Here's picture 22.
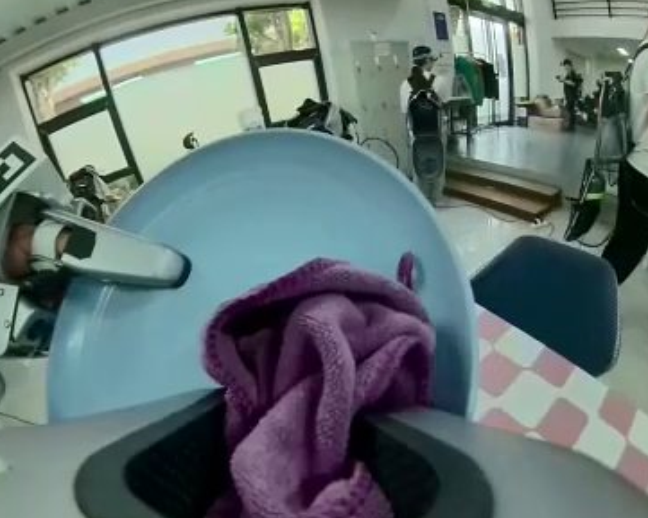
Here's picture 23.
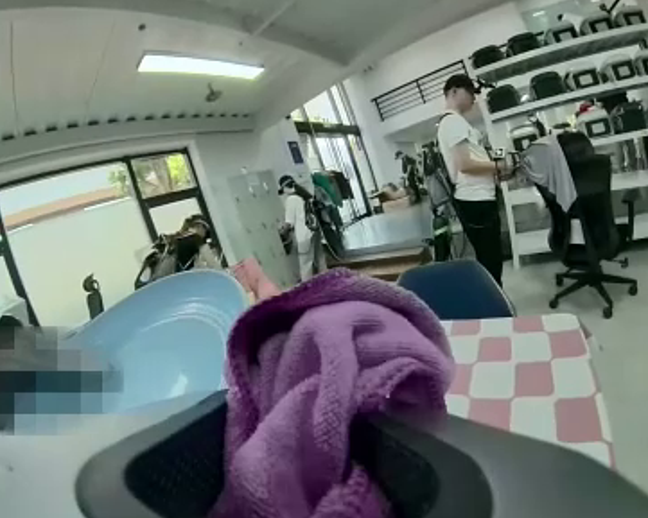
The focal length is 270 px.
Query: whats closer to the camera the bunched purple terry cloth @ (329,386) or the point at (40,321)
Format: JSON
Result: {"result": "bunched purple terry cloth @ (329,386)"}
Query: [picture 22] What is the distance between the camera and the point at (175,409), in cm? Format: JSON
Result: {"result_cm": 7.3}
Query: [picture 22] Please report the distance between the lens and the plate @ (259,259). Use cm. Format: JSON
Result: {"result_cm": 15.4}
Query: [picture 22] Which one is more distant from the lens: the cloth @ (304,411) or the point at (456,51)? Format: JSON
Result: {"result": "point at (456,51)"}
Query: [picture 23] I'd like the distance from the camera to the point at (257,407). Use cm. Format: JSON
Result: {"result_cm": 8.1}
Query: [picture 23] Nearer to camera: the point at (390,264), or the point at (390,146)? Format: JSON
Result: {"result": "point at (390,264)"}
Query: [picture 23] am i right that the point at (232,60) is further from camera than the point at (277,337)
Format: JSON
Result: {"result": true}
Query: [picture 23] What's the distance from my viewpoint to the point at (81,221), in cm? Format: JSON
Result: {"result_cm": 239.0}
